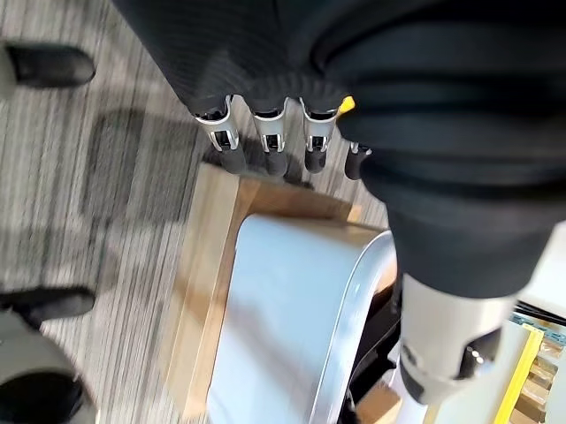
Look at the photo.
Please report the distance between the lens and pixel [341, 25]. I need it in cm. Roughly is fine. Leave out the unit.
5
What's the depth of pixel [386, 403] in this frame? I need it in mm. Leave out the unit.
480
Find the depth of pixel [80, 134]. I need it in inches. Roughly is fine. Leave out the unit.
17
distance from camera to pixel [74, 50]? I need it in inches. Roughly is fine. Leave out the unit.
16
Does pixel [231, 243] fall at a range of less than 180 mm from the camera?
No.
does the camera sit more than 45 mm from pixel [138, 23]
Yes.
